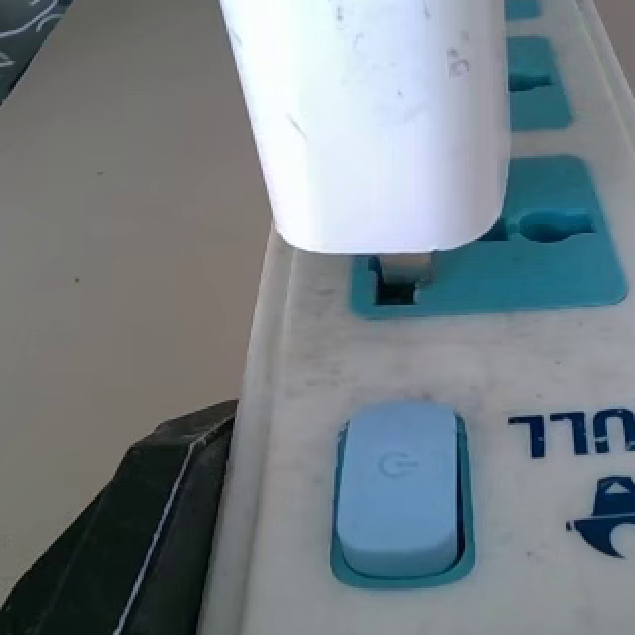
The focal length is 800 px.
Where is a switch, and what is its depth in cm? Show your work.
Location: (399, 480)
Opposite edges: (338, 491), (458, 491)
Apparent span = 458 - 338 = 120 px
Actual span ≈ 1.1 cm
Depth = focal length × actual span / apparent span = 800 × 1.1 / 120 = 7.3 cm
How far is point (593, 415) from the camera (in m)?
0.081
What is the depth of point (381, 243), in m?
0.088
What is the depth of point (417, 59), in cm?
7.1
